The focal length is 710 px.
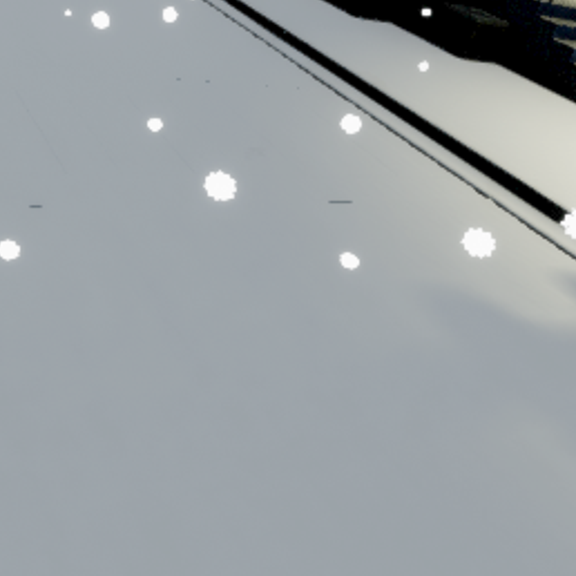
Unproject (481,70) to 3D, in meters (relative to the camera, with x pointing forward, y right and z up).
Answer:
(13.89, 3.53, 4.12)

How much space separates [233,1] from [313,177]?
268 inches

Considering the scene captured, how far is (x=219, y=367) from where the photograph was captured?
16.2ft

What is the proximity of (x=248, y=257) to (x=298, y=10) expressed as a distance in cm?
919

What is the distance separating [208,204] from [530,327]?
114 inches

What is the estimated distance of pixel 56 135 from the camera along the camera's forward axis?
670cm

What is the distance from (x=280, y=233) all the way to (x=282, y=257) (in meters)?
0.41

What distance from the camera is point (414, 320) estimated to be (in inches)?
249

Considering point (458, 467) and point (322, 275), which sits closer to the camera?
point (458, 467)

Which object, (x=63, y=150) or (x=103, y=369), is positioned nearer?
(x=103, y=369)

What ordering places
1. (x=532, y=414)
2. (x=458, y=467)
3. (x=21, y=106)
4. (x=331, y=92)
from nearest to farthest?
(x=458, y=467) < (x=532, y=414) < (x=21, y=106) < (x=331, y=92)

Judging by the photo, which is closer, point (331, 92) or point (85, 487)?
point (85, 487)

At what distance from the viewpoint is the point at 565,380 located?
6419 millimetres

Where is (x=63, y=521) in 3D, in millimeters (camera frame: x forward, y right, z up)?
(3636, -1106, -1106)

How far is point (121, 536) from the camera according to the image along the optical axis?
12.2ft

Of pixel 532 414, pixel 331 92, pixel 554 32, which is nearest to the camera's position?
pixel 532 414

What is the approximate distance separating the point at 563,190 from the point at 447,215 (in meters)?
1.92

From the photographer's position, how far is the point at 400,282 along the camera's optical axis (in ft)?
22.2

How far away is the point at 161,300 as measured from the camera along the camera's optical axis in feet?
17.3

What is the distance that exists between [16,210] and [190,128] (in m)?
2.98

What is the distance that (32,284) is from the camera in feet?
15.9

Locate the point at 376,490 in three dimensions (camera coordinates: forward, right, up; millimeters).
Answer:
(4654, 436, -1087)

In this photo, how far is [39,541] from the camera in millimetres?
3495
